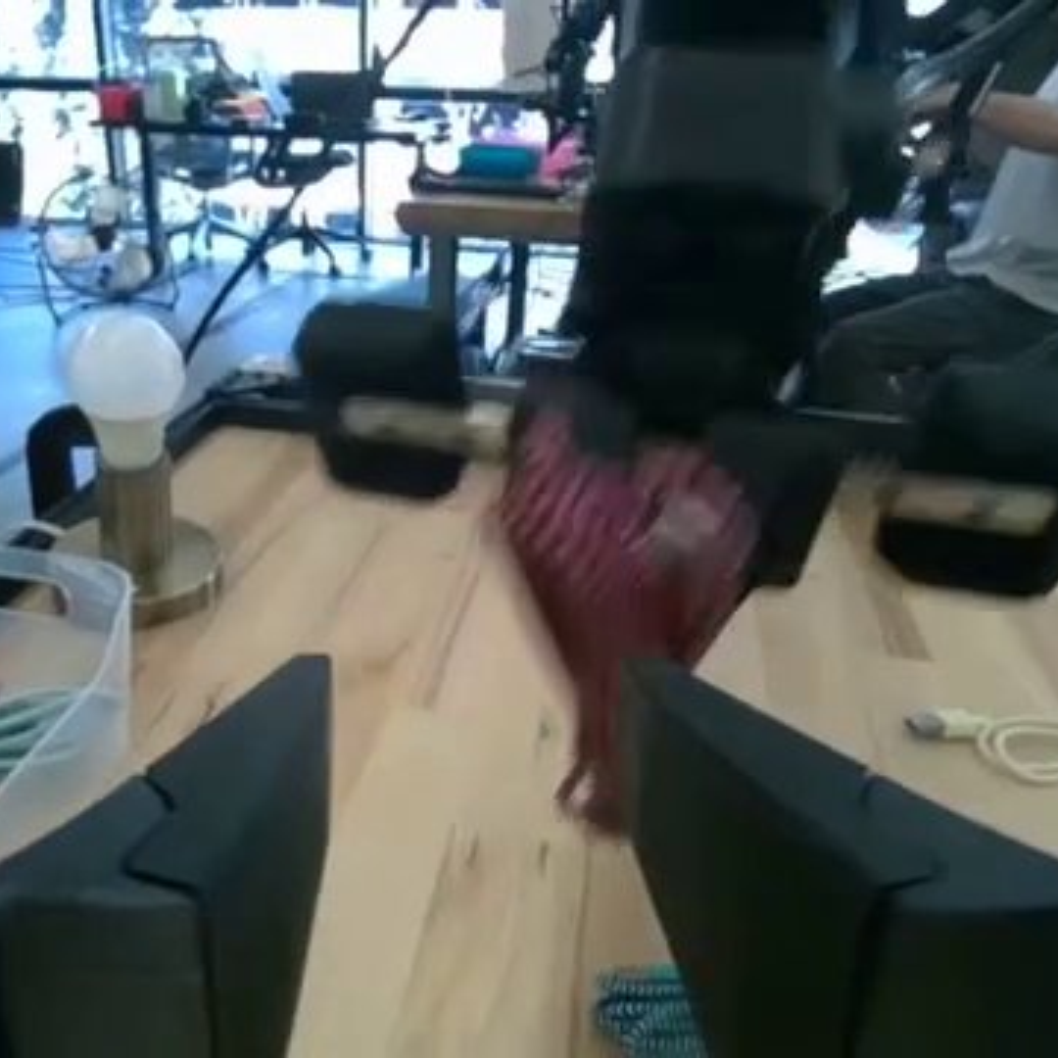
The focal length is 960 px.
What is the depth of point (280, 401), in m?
0.792
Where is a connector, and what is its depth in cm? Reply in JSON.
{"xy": [944, 724], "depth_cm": 43.7}
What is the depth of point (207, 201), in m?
4.487
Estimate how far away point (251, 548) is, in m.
0.592
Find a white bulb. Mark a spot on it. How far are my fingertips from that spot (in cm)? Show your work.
Where the fingertips would meet: at (479, 704), depth ≈ 11.0 cm
White bulb: at (127, 380), depth ≈ 47.1 cm
Ahead = object depth - fingertip depth = 47.1 - 11.0 = 36.1 cm
Right of the fingertips ≈ -14.1 cm
Down from the fingertips ≈ -9.7 cm
Distance = √(ahead² + right² + down²) = √(36.1² + (-14.1)² + (-9.7)²) = 40.0 cm
